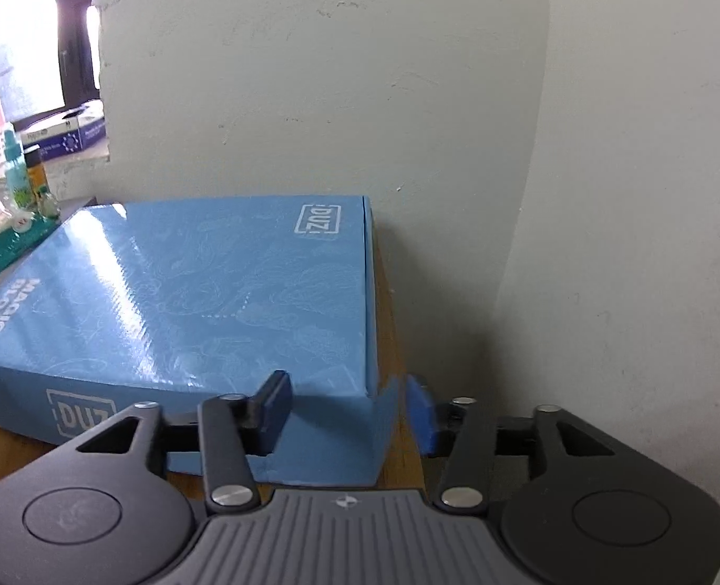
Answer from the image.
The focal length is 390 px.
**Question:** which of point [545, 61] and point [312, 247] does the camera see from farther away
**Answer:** point [545, 61]

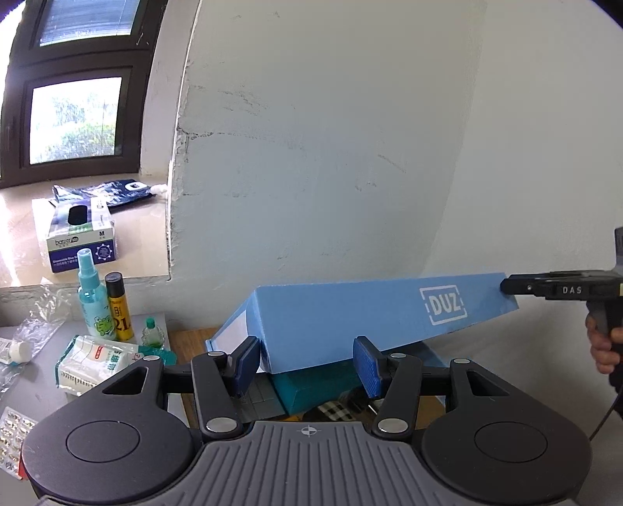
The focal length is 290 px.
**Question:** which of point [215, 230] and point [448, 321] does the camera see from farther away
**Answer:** point [215, 230]

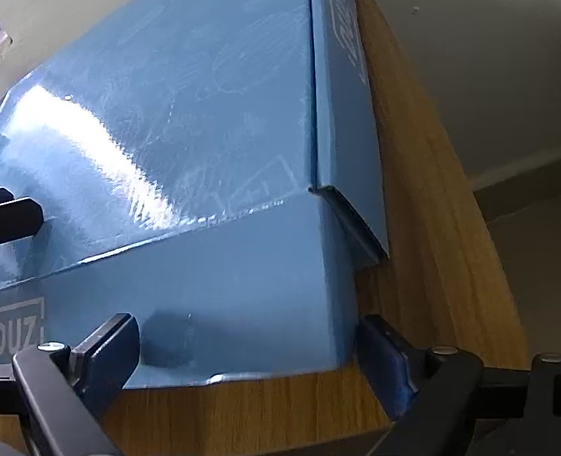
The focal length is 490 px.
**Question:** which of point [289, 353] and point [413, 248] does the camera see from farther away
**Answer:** point [413, 248]

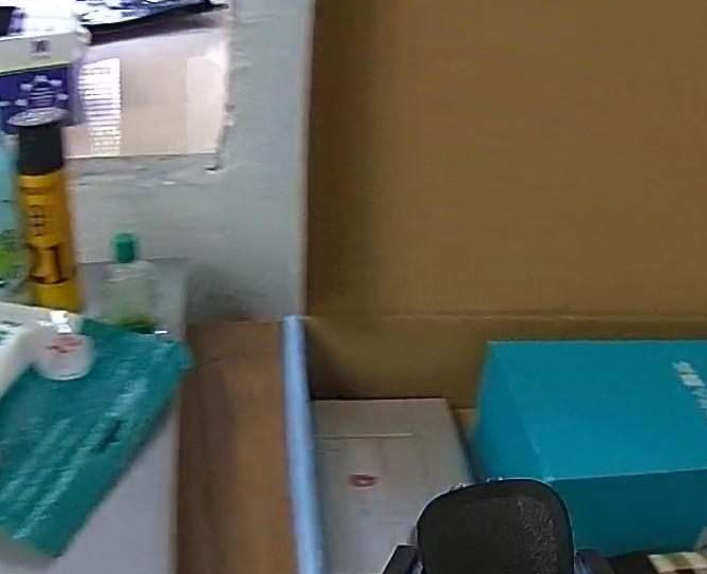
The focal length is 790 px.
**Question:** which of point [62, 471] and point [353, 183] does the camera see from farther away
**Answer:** point [353, 183]

